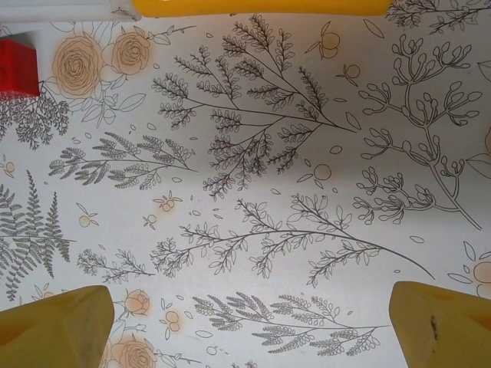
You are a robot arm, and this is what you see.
How far sideways must you move the gripper to be aligned with the loose red brick @ (x=17, y=67)?
=> left: 149 mm
How far is the loose red brick @ (x=17, y=67) in front of your fingers, counting only the direction they point?
=> 137 mm
Quick one: in the hand's frame, is the loose red brick @ (x=17, y=67) up or down from the tool line, and how far?
=> up: 59 mm
